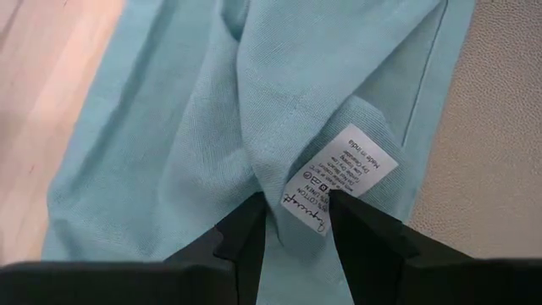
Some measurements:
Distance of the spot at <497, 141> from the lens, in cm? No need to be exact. 14
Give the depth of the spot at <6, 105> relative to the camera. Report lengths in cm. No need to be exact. 18
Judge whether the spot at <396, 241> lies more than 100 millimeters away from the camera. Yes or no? No
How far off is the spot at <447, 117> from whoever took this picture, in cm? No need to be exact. 15
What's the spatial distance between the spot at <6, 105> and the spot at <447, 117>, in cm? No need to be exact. 27
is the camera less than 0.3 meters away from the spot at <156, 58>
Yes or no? Yes
